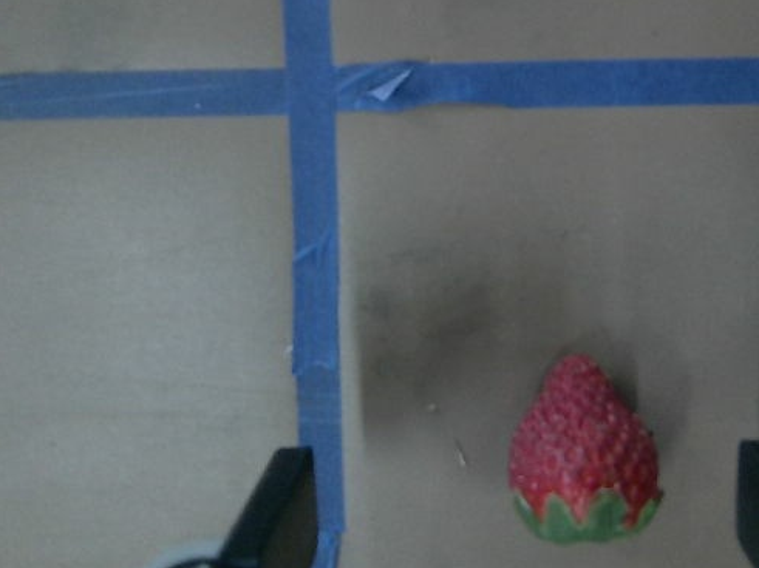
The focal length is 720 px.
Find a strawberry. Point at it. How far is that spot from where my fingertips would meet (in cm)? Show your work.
Where the fingertips would meet: at (521, 462), depth ≈ 16.0 cm
Strawberry: at (583, 456), depth ≈ 14.0 cm
Forward = object depth - fingertip depth = 14.0 - 16.0 = -2.0 cm
Right of the fingertips ≈ 1.0 cm
Down from the fingertips ≈ -0.9 cm
Straight-line distance = √(forward² + right² + down²) = √((-2.0)² + 1.0² + (-0.9)²) = 2.4 cm
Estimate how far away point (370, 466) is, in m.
0.164
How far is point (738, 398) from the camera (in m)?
0.162
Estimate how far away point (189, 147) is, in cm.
15.5
